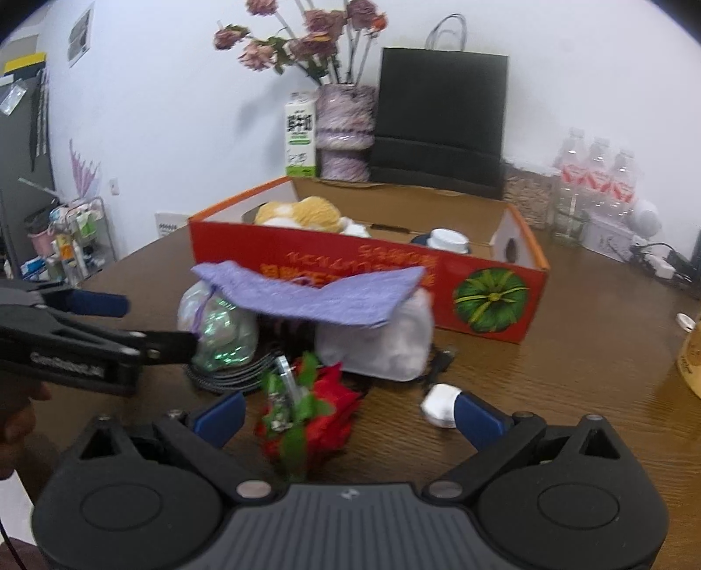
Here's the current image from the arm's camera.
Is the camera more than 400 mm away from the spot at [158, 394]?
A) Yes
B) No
B
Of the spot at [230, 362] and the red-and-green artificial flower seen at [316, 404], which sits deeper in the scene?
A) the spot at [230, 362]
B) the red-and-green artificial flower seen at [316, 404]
A
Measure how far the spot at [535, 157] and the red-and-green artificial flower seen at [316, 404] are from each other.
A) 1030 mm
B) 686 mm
B
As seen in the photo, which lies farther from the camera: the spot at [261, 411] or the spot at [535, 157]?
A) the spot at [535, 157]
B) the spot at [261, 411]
A
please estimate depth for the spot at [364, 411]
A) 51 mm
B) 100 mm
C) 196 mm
C
